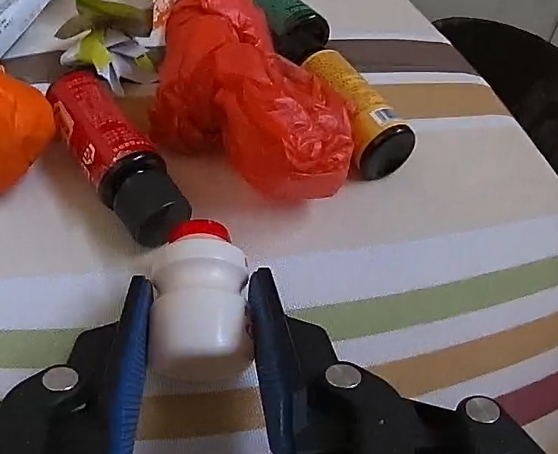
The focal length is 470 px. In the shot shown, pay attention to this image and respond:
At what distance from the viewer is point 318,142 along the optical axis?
0.13 meters

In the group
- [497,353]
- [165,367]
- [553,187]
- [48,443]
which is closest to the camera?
[48,443]

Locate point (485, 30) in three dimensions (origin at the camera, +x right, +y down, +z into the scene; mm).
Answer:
(222, -192, 418)

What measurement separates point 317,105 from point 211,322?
7.0 centimetres

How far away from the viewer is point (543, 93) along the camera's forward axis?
1.465ft

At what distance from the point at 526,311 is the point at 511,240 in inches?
1.15

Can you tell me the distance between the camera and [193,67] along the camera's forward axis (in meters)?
0.14

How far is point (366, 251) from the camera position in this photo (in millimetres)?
149

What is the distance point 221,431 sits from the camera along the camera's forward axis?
0.11 metres

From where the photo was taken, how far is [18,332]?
0.12m

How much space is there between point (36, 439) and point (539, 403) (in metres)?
0.14

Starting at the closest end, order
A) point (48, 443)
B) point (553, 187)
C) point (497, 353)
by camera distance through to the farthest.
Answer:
point (48, 443)
point (497, 353)
point (553, 187)

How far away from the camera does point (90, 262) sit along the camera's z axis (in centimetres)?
13.2

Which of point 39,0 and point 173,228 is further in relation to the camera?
point 39,0

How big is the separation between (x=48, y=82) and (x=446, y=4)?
2.286 ft

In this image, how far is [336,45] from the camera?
0.716 feet

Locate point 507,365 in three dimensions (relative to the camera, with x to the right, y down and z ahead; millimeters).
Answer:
(74, 45, 131)

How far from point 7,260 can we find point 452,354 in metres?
0.14

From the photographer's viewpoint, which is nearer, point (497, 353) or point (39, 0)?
point (497, 353)

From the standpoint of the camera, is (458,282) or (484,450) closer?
(484,450)

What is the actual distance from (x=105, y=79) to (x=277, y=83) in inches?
2.73

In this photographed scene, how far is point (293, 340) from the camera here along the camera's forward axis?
96mm

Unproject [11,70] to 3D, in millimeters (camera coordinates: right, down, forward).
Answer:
(-120, -70, 177)
